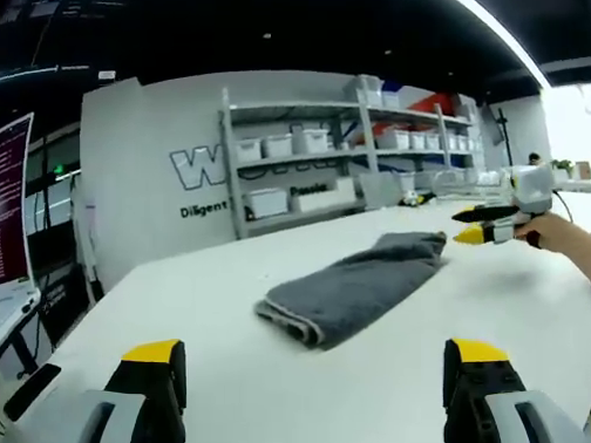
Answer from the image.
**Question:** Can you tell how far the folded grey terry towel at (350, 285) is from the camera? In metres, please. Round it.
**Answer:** 0.37 m

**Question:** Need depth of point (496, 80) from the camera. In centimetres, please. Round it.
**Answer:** 326 cm

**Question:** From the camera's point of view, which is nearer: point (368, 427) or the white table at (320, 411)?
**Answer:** point (368, 427)

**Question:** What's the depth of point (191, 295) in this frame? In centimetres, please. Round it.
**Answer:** 50 cm

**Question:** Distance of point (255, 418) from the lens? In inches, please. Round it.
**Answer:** 6 in

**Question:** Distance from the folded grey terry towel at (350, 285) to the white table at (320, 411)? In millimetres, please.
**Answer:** 222 mm

